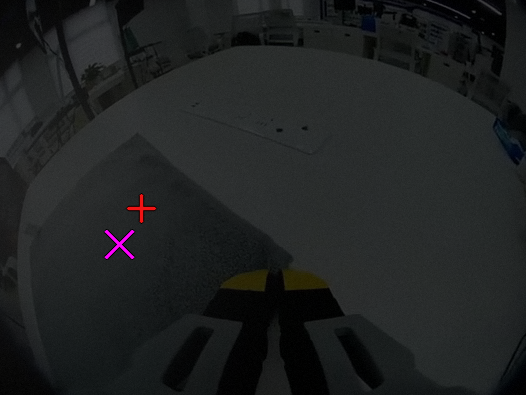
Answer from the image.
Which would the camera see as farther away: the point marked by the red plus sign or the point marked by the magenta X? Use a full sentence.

Between the point marked by the red plus sign and the point marked by the magenta X, the greater distance from the camera belongs to the point marked by the red plus sign.

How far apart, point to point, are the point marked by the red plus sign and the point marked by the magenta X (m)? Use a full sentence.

The Euclidean distance from the point marked by the red plus sign to the point marked by the magenta X measures 0.046 m.

